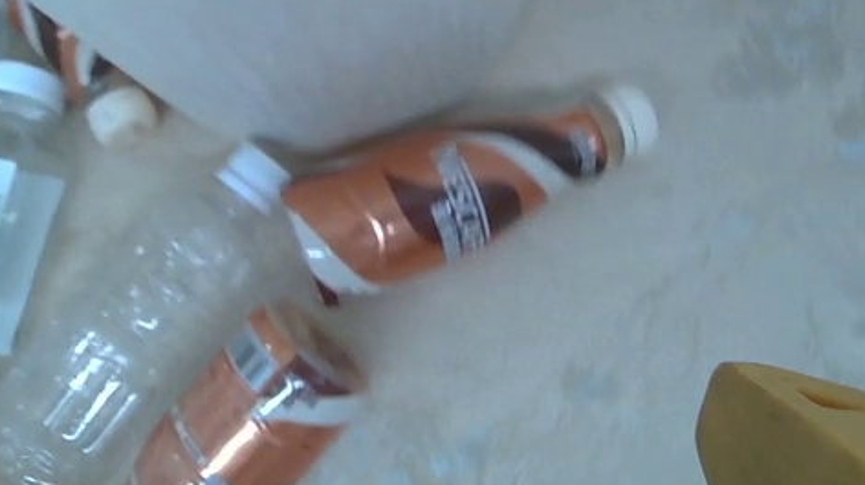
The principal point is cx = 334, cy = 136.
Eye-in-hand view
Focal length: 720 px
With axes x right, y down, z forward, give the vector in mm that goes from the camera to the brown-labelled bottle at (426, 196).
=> 36, 24, 283
